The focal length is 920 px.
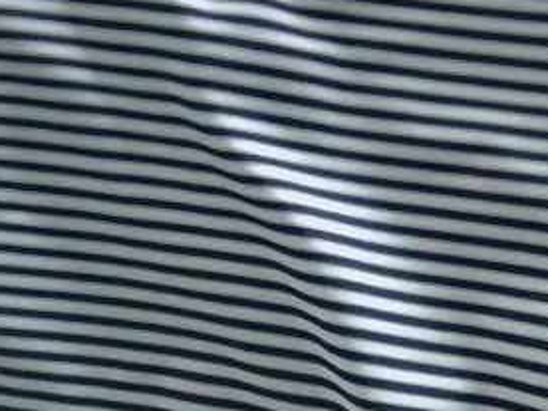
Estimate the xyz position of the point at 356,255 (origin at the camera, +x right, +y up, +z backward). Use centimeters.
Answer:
(2.6, -1.5, -28.3)

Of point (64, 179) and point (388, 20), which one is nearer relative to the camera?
point (388, 20)

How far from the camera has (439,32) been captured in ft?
0.919

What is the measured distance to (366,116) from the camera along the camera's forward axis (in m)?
0.285

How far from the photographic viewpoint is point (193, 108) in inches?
11.54

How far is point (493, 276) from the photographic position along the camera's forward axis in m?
0.279

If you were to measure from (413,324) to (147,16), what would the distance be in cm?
12.6

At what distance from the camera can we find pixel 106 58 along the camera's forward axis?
11.70 inches

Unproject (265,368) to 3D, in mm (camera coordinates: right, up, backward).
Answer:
(-3, -52, -293)

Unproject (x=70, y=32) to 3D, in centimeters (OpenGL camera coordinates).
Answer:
(-6.2, 5.3, -29.8)

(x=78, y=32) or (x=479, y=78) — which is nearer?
(x=479, y=78)

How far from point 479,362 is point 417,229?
4.6 centimetres

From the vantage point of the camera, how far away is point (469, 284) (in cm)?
28.0

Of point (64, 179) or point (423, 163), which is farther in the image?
point (64, 179)

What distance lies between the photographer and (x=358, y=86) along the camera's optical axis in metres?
0.285

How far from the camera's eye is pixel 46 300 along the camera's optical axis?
30.4 centimetres

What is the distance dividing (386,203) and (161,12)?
3.56 inches

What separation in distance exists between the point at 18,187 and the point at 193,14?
0.079m

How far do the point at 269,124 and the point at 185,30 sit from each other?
0.038 metres

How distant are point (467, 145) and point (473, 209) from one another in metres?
0.020

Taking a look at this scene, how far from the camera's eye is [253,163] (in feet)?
0.949
